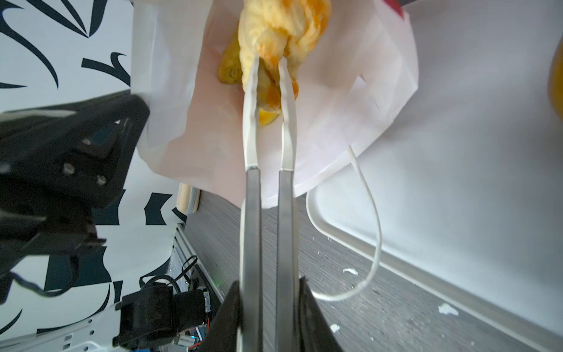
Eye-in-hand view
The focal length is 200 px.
Q: Does the spot at pixel (494, 316) lie farther from the camera than the spot at pixel (354, 277)?
A: nope
Q: Quick one: the spot at pixel (484, 194) nearer the lens than the spot at pixel (359, 218)?
A: yep
Q: Looking at this photo, what's the depth of the spot at pixel (439, 266)? [mm] Digits only.
A: 150
